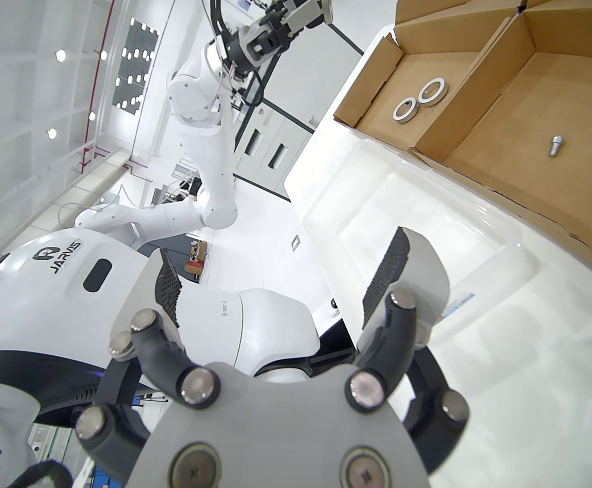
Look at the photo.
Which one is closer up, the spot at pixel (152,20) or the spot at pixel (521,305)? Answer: The spot at pixel (521,305).
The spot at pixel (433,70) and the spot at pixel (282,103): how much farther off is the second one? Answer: About 0.48 m.
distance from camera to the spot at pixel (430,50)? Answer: About 0.43 m.
